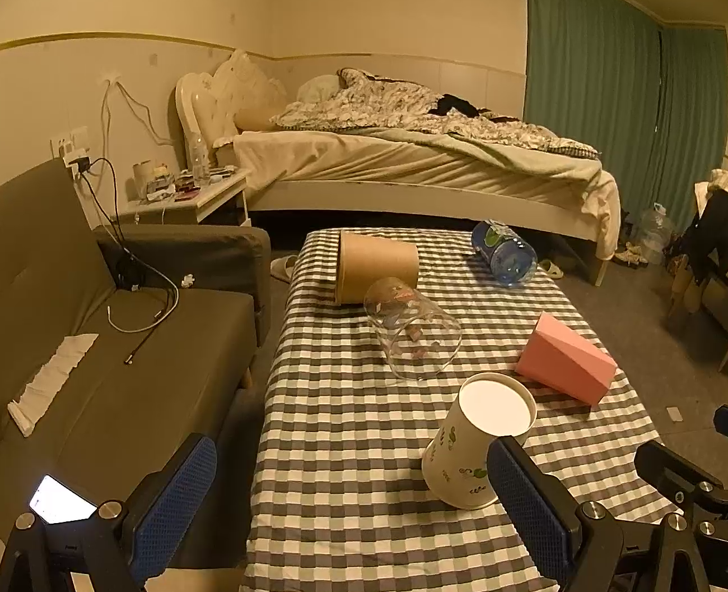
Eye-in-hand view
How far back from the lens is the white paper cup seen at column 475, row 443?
182 mm
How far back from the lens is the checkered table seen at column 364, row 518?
199 mm
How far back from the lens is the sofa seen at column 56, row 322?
604 mm
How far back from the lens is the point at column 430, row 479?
217 mm
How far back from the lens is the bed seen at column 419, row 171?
1413 mm
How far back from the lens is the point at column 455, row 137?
1378 mm
